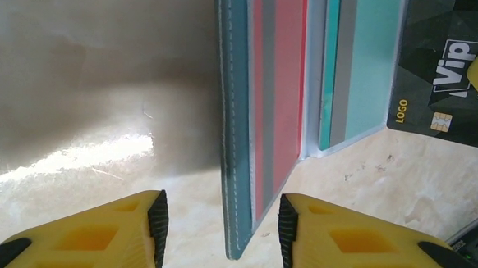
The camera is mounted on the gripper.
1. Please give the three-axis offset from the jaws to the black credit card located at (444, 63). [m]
right: 0.116, then up: 0.011, then forward: 0.088
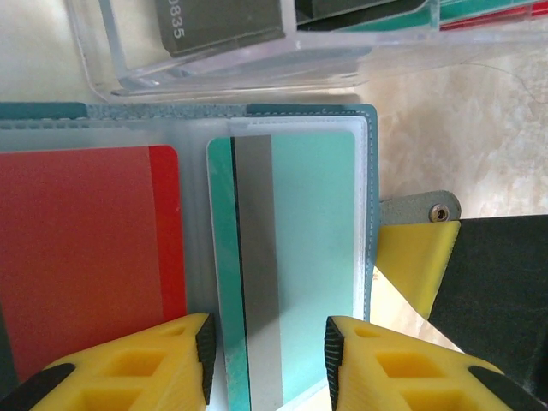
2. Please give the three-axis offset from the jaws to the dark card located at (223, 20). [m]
left: 0.010, then up: 0.076, then forward: 0.006
